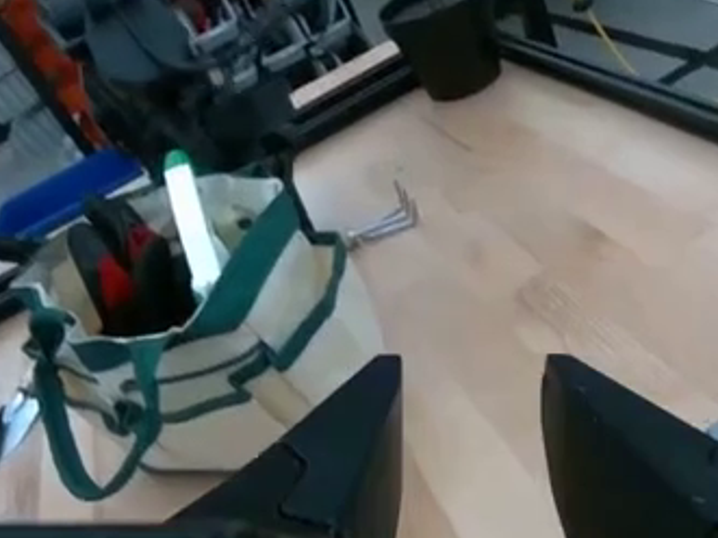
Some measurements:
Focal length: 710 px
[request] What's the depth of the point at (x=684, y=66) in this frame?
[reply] 223.6 cm
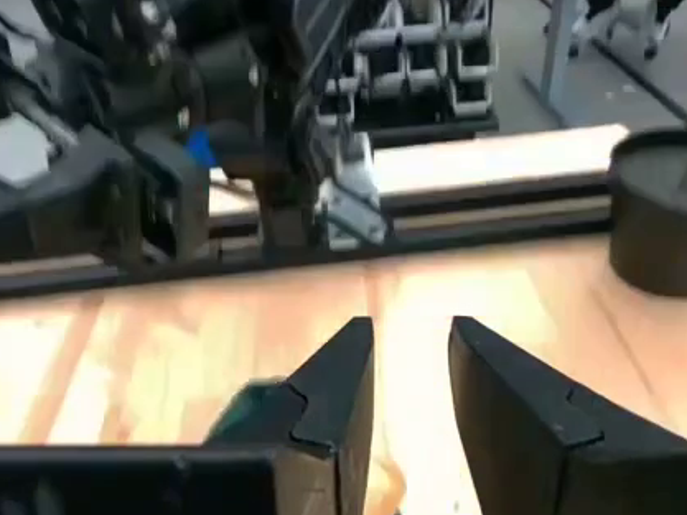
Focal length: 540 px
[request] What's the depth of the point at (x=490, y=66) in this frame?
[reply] 195.3 cm
